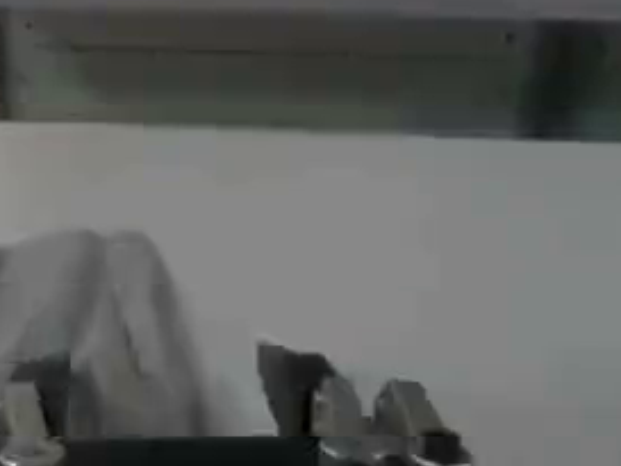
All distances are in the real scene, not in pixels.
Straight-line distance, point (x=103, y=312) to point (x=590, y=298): 17.7 centimetres.
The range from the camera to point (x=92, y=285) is 27.0 centimetres.
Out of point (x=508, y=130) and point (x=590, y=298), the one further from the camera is point (x=508, y=130).
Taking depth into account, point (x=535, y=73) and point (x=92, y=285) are 116.5 centimetres apart.
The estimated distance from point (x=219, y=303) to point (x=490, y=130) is 116.6 centimetres.
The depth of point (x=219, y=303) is 27.1 centimetres.
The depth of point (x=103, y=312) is 25.9 centimetres.
